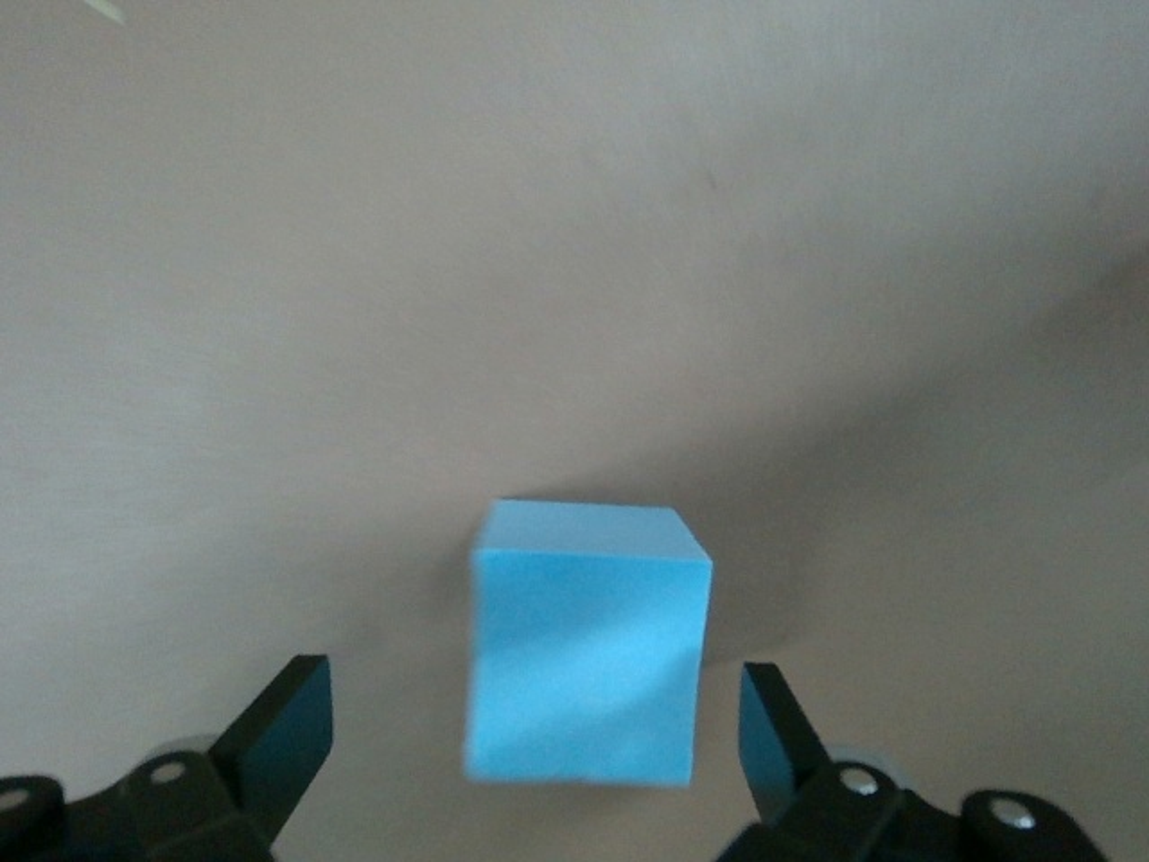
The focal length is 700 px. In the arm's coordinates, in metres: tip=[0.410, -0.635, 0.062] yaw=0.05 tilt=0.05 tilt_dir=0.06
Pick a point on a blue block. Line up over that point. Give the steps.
Blue block: pixel (586, 647)
Spot straight below the gripper: (536, 696)
Gap right in the image ≈ 0.012 m
Gap up in the image ≈ 0.011 m
Image right, in the arm's axes = (cos(yaw), sin(yaw)) = (cos(0.05), sin(0.05)) = (0.999, 0.050)
Image up, in the arm's axes = (-sin(yaw), cos(yaw)) = (-0.050, 0.999)
Move = gap right * image right + gap up * image up = 0.012 * (0.999, 0.050) + 0.011 * (-0.050, 0.999) = (0.011, 0.012) m
Goal = tip + move = (0.410, -0.635) + (0.011, 0.012) = (0.421, -0.623) m
Distance to move = sqrt(0.011^2 + 0.012^2) = 0.016 m
Lined up before the move (within 0.02 m)? 0.016 < 0.02, so yes
